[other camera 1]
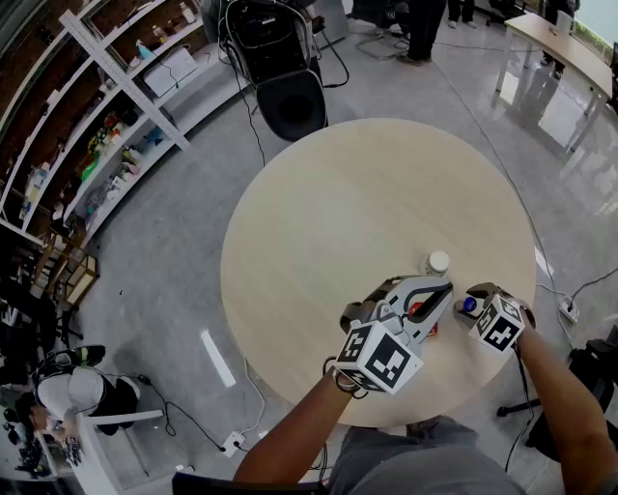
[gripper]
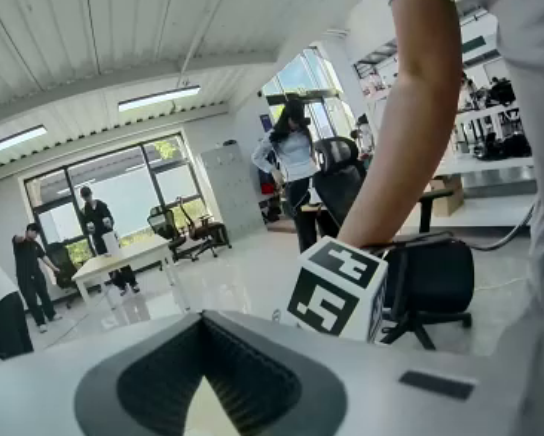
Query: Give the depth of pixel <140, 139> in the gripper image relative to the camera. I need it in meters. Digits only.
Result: 3.74
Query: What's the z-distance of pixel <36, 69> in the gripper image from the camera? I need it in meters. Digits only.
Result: 1.22
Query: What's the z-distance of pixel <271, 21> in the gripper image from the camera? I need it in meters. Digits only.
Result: 2.59
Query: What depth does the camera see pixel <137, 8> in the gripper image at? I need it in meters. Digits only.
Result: 1.38
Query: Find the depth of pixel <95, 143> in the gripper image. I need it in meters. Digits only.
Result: 3.25
